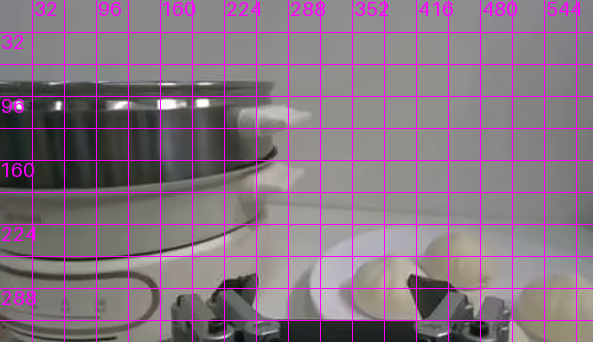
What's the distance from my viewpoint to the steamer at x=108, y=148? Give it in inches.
10.8 inches.
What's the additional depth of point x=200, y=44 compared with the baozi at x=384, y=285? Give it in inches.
13.9 inches.
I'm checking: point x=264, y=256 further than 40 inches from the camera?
No.
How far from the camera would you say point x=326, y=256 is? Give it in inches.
17.1 inches.
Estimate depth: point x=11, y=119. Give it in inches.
10.4 inches.
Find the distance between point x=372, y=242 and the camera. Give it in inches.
18.7 inches.
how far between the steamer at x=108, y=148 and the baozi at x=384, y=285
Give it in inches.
9.8 inches.
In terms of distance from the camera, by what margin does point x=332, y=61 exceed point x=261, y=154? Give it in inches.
11.0 inches.
